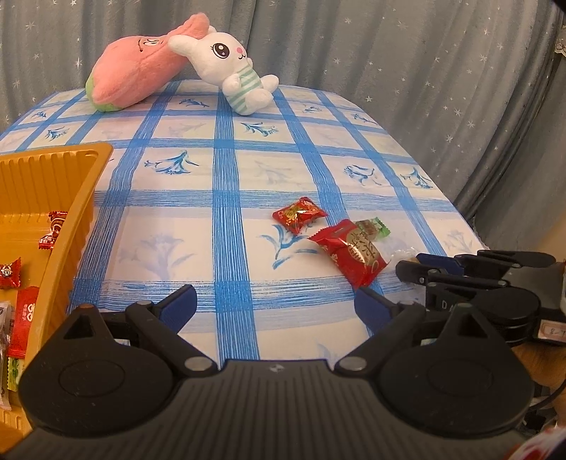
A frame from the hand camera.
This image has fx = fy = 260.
line length the orange tray at column 63, row 170 to the surface at column 271, row 117: 34 cm
pink plush visible: yes
the white rabbit plush camera depth: 36 cm
